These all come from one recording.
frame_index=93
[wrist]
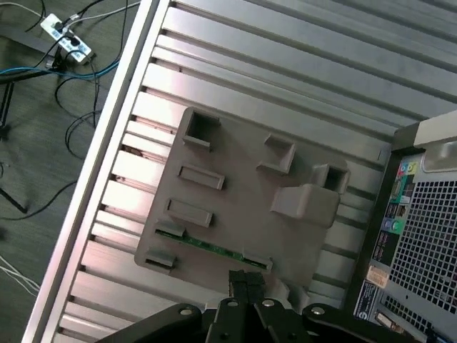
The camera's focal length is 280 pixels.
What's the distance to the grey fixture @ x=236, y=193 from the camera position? ~35.1 centimetres
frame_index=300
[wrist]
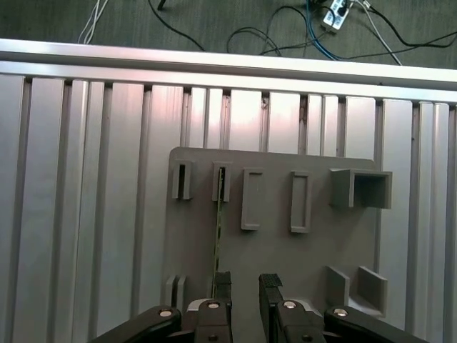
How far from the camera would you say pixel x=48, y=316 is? ~27.2 centimetres
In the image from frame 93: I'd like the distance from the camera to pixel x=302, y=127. ~36.4 centimetres
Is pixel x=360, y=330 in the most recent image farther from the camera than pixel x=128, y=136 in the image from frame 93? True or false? false
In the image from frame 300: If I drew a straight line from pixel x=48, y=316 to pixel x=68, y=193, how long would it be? ~12.1 centimetres
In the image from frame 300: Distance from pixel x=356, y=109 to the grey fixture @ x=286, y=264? ~17.4 centimetres
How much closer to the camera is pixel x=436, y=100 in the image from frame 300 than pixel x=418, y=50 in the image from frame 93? 8.0 centimetres
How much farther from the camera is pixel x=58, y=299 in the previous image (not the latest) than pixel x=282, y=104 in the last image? 5.9 centimetres
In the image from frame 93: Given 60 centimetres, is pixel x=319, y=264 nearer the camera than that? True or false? true
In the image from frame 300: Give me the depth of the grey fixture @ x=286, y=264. ~27.5 centimetres
